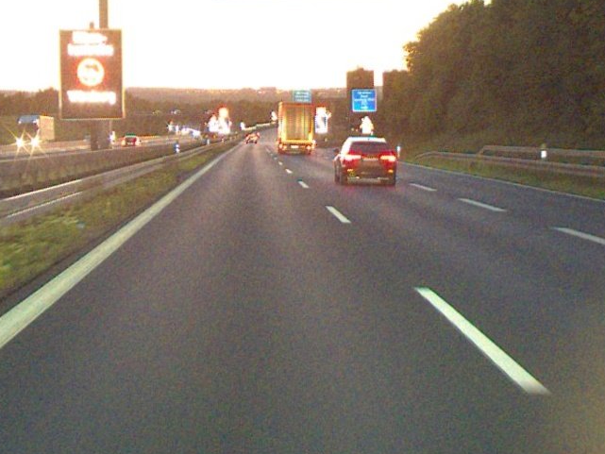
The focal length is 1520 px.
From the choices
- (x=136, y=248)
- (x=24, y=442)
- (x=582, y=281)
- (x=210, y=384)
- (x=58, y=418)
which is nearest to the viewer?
(x=24, y=442)

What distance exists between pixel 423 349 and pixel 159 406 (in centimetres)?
287

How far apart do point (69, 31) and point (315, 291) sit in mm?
28405

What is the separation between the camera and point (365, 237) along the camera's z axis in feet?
78.5

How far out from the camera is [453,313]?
1352cm

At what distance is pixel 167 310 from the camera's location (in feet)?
44.5

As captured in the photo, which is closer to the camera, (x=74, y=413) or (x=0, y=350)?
(x=74, y=413)

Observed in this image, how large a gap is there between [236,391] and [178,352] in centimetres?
167

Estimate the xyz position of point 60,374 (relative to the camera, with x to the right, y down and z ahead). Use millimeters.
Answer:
(-1566, 906, 9937)

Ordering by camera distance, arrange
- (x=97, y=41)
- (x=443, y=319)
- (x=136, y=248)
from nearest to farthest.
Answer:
(x=443, y=319) < (x=136, y=248) < (x=97, y=41)

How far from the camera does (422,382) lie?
9.64 m

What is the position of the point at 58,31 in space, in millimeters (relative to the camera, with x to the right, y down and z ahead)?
(-6765, -5179, 42098)

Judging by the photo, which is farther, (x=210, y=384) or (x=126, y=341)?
(x=126, y=341)

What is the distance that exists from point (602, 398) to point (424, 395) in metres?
1.07

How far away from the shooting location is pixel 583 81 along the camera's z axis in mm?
65144

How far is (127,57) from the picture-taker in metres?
42.1

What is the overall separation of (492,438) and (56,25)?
35698 millimetres

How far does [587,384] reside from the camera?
9715 millimetres

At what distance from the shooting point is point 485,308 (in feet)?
45.5

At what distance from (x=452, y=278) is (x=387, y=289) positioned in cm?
113

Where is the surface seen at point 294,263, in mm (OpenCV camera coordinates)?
(-99, 421, 18742)

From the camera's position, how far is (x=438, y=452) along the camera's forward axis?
7.53m

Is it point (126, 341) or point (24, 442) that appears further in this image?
point (126, 341)
